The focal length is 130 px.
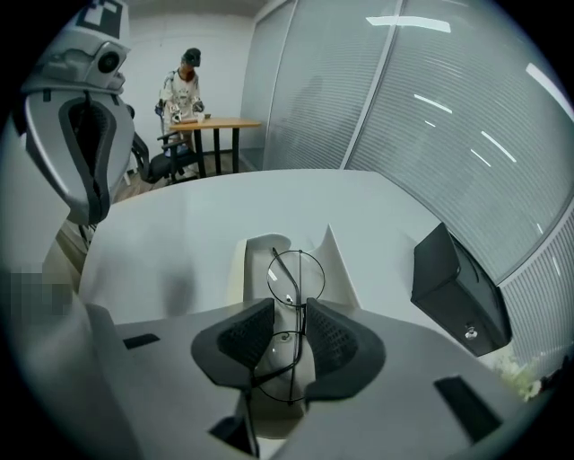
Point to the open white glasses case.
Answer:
(261, 261)

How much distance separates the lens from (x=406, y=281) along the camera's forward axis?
6.88 inches

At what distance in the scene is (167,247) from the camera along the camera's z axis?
13.9cm

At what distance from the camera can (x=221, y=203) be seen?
21.5 centimetres

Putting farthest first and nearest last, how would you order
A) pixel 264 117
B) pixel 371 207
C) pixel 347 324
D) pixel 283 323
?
pixel 264 117 → pixel 371 207 → pixel 283 323 → pixel 347 324

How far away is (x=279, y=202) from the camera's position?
246 mm

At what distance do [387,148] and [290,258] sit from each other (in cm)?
81.2

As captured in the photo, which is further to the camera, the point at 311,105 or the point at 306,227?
the point at 311,105

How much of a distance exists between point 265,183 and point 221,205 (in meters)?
0.113

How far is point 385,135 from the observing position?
55.2 centimetres

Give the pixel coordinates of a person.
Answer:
[184,91]

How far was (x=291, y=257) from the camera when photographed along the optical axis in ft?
0.542

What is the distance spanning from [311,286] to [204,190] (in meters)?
0.252

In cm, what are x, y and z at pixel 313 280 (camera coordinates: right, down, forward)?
(2.6, 5.7, 15.1)

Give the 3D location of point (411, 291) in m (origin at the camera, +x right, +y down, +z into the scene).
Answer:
(0.190, 0.095, 0.162)

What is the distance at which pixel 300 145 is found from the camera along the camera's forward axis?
1.077m

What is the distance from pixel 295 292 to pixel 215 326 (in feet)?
0.311

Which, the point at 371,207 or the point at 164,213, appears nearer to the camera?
the point at 164,213

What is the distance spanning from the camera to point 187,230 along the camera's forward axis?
164 millimetres
